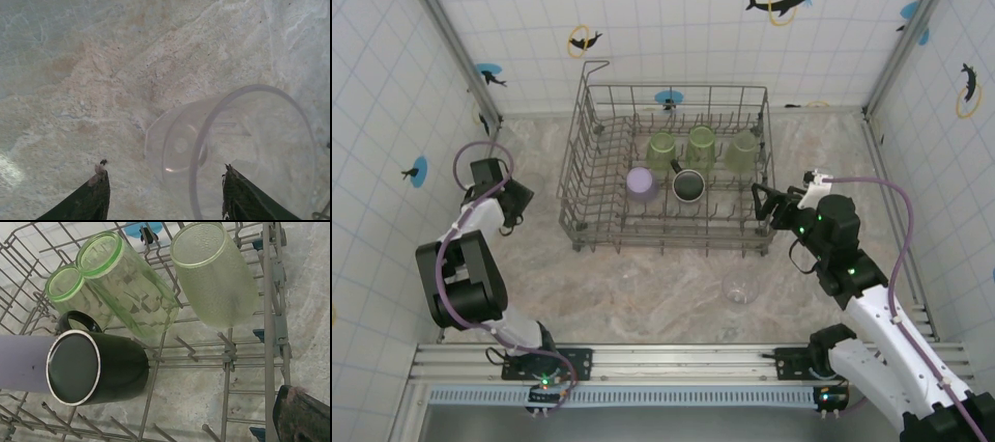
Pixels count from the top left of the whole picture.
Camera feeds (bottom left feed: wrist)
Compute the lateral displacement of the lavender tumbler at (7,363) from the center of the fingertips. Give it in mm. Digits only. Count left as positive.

144

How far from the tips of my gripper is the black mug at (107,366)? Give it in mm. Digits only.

210

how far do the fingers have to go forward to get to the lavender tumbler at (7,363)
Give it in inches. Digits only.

8

